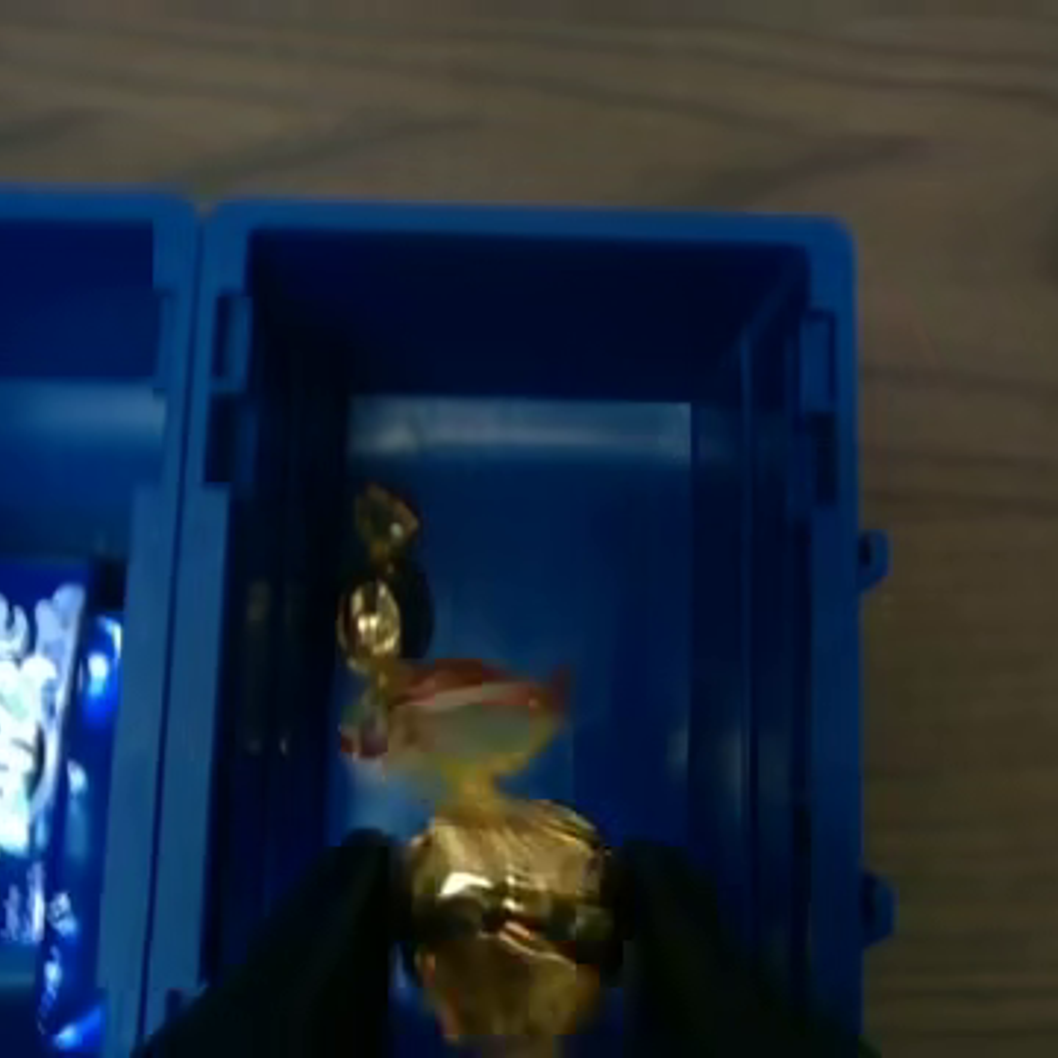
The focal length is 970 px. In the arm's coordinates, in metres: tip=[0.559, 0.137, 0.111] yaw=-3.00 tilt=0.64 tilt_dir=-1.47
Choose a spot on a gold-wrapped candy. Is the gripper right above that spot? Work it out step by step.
Gold-wrapped candy: pixel (506, 880)
Going straight down, the gripper lands at: (527, 833)
Error right in the picture ≈ -0.002 m
Error up in the picture ≈ -0.002 m
Picture right, in the arm's axes = (cos(yaw), sin(yaw)) = (cos(-3.00), sin(-3.00)) = (-0.990, -0.141)
Picture up, in the arm's axes = (-sin(yaw), cos(yaw)) = (0.141, -0.990)
Move = error right × picture right + error up × picture up = -0.002 × (-0.990, -0.141) + (-0.002) × (0.141, -0.990) = (0.002, 0.002) m
New position = tip + move = (0.559, 0.137) + (0.002, 0.002) = (0.561, 0.139) m
Distance to move = √(0.002² + 0.002²) = 0.003 m
Lined up (within 0.02 m)? 0.003 < 0.02, so yes
